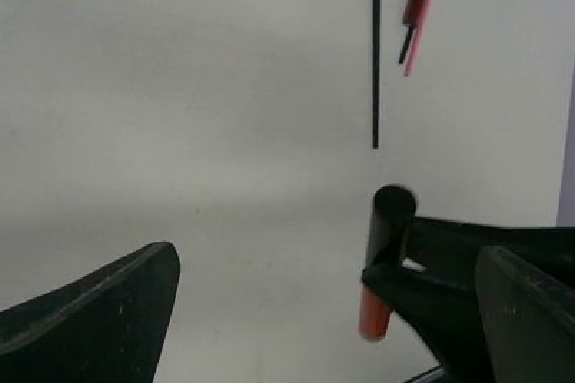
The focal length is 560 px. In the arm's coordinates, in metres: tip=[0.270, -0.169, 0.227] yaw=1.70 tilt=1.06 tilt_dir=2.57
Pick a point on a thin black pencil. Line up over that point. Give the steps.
Thin black pencil: at (376, 46)
Spot straight below the gripper: (33, 181)
Gap right in the image ≈ 0.264 m
Gap up in the image ≈ 0.086 m
Image right, in the arm's axes = (cos(yaw), sin(yaw)) = (cos(1.70), sin(1.70)) = (-0.129, 0.992)
Image up, in the arm's axes = (-sin(yaw), cos(yaw)) = (-0.992, -0.129)
Move = gap right × image right + gap up × image up = 0.264 × (-0.129, 0.992) + 0.086 × (-0.992, -0.129) = (-0.119, 0.251) m
Target = tip + move = (0.270, -0.169) + (-0.119, 0.251) = (0.151, 0.082) m
Length of the move = √((-0.119)² + 0.251²) = 0.278 m
Already lined up (within 0.02 m)? 0.278 ≥ 0.02, so no
